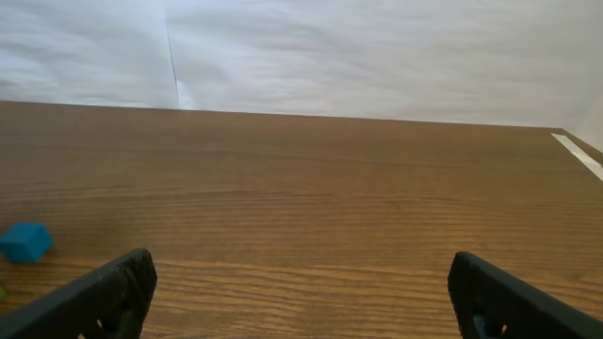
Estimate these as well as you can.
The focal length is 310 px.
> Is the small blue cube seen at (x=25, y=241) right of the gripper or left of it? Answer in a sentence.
The small blue cube seen at (x=25, y=241) lies to the gripper's left.
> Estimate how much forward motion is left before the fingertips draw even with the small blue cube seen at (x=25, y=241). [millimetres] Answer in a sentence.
The forward distance from the fingertips along the approach axis to the small blue cube seen at (x=25, y=241) is 146 mm.
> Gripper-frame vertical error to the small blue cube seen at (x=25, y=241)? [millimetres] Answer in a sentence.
For the arm to point straight at the small blue cube seen at (x=25, y=241), its up/down shift in the end effector's frame is 120 mm down.
